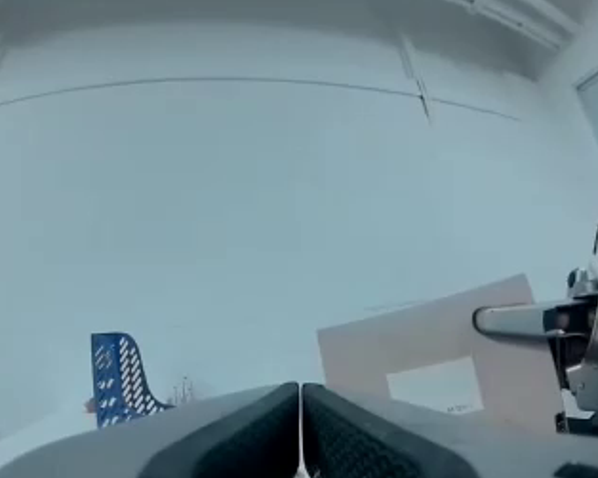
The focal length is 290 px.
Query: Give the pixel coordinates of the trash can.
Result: not in the image
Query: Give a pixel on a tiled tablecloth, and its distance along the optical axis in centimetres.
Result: not found
